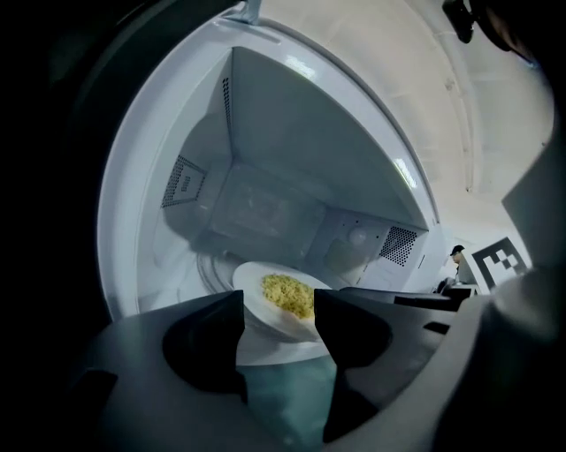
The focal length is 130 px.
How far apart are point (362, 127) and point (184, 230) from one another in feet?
0.73

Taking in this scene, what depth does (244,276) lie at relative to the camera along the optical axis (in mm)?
132

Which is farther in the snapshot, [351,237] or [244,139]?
[351,237]

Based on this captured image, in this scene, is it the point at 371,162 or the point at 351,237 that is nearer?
the point at 371,162

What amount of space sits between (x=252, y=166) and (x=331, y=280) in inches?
12.28

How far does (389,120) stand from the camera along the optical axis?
6.7 cm

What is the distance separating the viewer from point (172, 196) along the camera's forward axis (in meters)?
0.12

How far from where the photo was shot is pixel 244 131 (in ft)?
0.43

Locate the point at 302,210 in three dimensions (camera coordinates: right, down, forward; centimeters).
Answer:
(5.7, -4.1, 36.3)

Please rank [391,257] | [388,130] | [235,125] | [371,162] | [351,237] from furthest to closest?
[351,237] → [391,257] → [235,125] → [371,162] → [388,130]

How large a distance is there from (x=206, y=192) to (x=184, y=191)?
0.301 feet

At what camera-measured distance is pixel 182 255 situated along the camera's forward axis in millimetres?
143

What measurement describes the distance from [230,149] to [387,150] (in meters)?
0.21

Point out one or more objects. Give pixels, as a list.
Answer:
- plate (281, 298)

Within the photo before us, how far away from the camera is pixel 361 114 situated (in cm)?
6.0

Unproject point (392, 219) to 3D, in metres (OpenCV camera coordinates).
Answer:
(0.189, -0.011, 0.192)

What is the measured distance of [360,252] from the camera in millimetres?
238

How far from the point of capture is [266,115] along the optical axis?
0.09 meters
